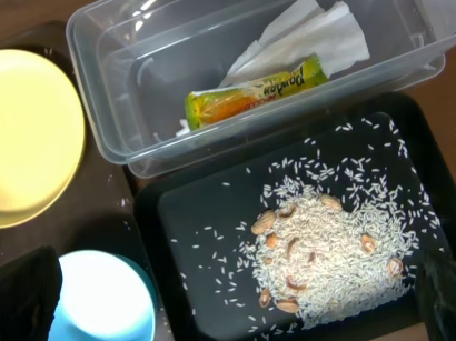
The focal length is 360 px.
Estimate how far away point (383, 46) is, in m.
0.357
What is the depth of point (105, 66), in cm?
32.4
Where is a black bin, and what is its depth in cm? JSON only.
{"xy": [192, 216], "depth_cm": 35.4}
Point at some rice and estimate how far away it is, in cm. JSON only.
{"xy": [327, 249], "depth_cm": 33.6}
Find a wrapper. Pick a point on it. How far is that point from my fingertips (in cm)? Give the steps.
Where the fingertips would meet: pixel (232, 279), depth ~ 9.5 cm
Wrapper: pixel (254, 93), depth ~ 33.1 cm
Ahead = object depth - fingertip depth = 33.1 - 9.5 = 23.6 cm
Right of the fingertips ~ 1.9 cm
Down from the fingertips ~ -8.4 cm
Total distance = sqrt(ahead**2 + right**2 + down**2) = sqrt(23.6**2 + 1.9**2 + (-8.4)**2) = 25.1 cm
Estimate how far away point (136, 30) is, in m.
0.337
